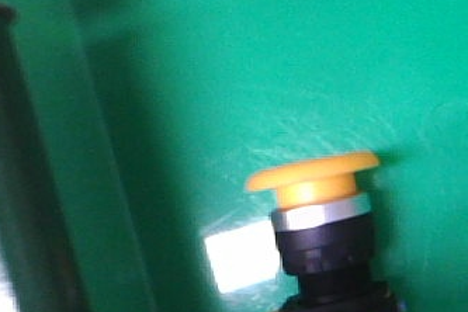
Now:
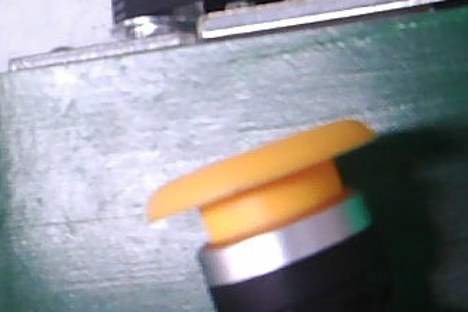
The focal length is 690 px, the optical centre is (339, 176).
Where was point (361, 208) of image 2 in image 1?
moved
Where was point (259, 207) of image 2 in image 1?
moved
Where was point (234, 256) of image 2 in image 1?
moved
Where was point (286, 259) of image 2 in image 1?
moved
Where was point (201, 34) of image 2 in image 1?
out of view
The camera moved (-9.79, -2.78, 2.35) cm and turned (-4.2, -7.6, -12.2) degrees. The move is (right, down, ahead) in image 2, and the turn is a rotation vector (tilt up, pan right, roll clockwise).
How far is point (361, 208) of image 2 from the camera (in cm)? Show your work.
Match in image 1: it moved, so can't triangulate
Estimated depth ~ 10.9 cm
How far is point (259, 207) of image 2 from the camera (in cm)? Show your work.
Match in image 1: it moved, so can't triangulate
Estimated depth ~ 10.3 cm
